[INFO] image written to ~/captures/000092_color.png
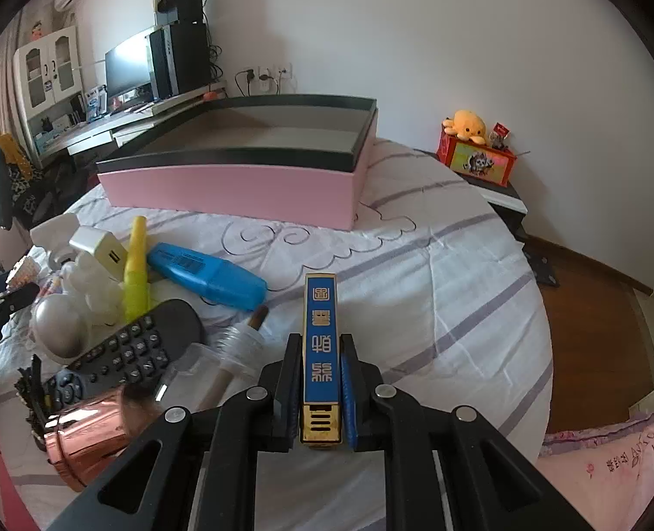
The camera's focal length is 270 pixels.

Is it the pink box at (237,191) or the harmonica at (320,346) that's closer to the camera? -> harmonica
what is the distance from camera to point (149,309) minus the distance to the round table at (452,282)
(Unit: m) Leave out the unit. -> -0.024
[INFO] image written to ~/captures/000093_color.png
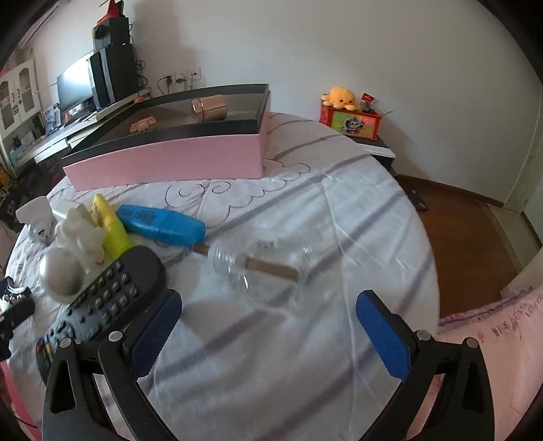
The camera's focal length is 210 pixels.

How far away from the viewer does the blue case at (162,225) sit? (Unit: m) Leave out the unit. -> 0.135
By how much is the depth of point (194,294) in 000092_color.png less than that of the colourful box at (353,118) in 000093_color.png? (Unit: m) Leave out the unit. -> 0.776
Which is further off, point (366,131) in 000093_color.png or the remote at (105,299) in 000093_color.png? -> point (366,131) in 000093_color.png
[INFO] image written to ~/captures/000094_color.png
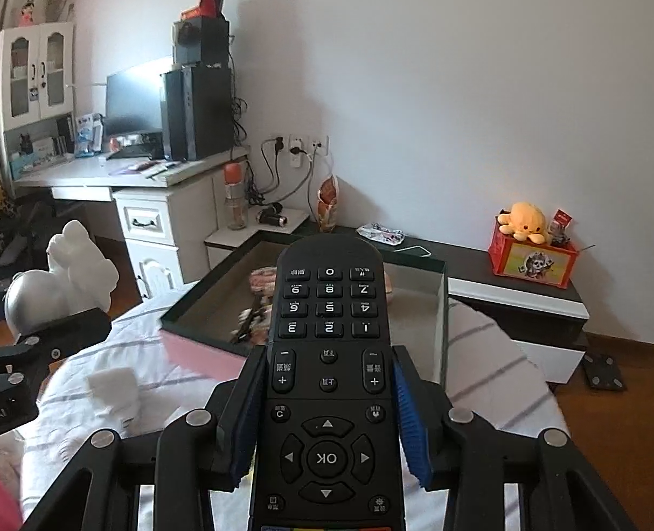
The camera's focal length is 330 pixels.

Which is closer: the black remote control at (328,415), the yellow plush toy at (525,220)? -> black remote control
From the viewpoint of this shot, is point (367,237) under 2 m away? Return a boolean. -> True
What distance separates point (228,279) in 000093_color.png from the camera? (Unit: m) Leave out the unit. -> 0.121
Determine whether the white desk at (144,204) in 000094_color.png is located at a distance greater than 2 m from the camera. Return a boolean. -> False
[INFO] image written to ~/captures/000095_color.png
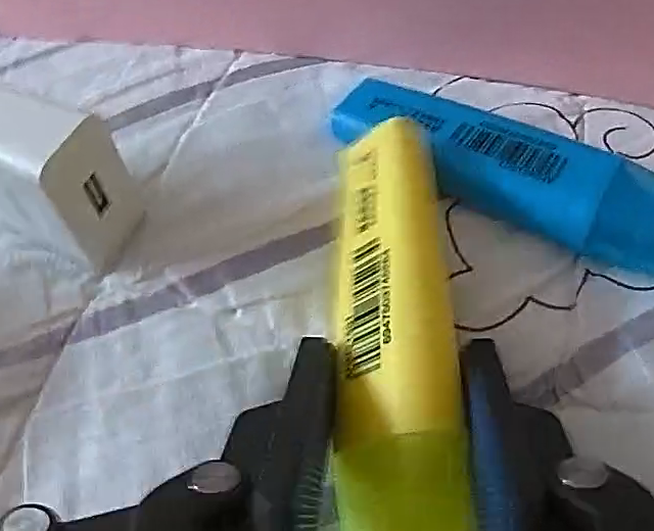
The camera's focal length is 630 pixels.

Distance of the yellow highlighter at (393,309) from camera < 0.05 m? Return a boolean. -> False
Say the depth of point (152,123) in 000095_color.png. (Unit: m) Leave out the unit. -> 0.176
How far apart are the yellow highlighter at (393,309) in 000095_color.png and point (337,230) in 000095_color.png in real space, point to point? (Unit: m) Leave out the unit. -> 0.038
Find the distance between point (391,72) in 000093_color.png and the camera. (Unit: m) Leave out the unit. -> 0.810
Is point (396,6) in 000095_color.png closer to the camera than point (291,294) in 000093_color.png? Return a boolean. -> False
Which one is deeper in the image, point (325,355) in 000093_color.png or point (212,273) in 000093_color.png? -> point (212,273) in 000093_color.png
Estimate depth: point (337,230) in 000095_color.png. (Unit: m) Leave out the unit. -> 0.146
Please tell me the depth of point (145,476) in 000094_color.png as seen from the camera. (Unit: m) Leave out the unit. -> 0.060
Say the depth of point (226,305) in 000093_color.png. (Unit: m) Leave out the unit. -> 0.110
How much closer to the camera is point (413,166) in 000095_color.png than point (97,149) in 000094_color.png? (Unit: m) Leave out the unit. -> 1.434
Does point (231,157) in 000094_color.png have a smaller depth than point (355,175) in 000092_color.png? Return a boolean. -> False
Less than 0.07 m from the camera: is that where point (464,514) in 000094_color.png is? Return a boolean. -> True
